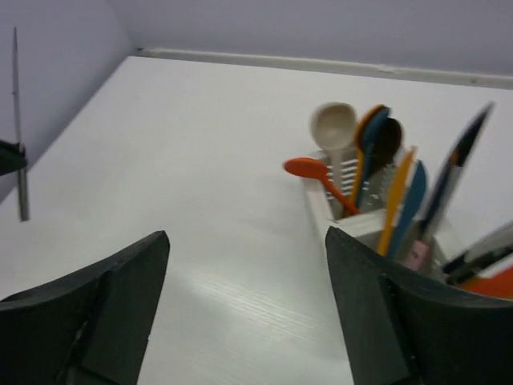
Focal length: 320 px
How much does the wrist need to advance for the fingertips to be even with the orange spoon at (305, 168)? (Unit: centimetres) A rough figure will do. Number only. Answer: 13
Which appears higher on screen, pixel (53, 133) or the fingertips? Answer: pixel (53, 133)
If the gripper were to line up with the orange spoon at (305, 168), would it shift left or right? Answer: right
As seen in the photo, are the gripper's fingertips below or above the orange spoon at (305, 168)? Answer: below
